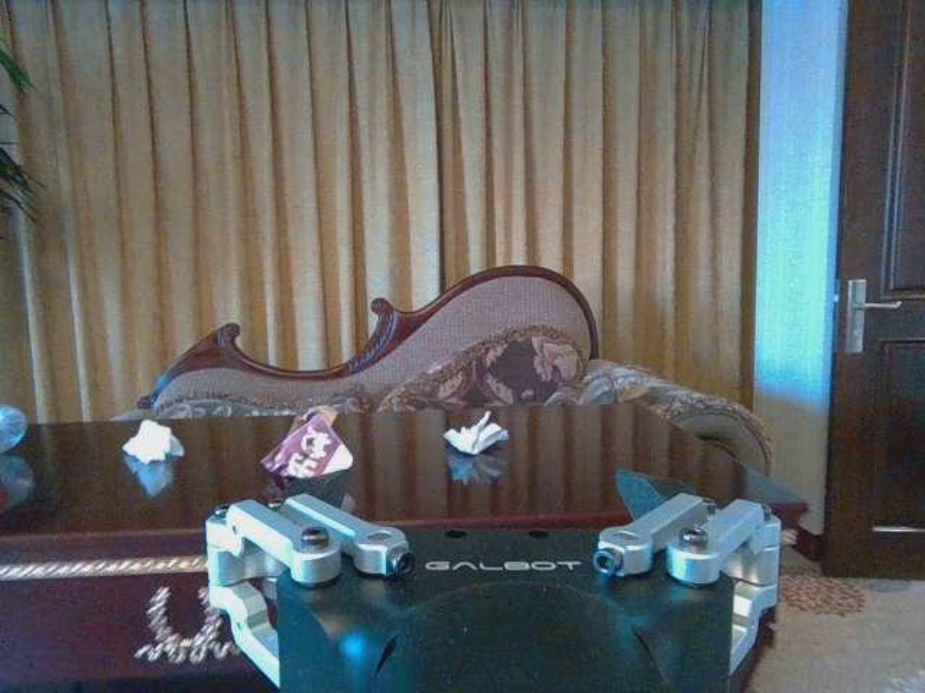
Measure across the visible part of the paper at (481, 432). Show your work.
Actual span ≈ 6.1 cm
Endpoints: (454, 445), (498, 425)
Span in the image = √((498 - 454)² + (445 - 425)²) = 48 px
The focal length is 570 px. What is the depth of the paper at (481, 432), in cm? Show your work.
Distance from the camera = focal length × actual span / span in the image = 570 × 6.1 / 48 = 72.4 cm
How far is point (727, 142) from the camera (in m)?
2.690
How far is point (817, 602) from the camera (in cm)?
175.7
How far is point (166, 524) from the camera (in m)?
0.532
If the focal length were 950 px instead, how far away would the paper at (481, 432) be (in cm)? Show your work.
Distance from the camera = focal length × actual span / span in the image = 950 × 6.1 / 48 = 120.7 cm
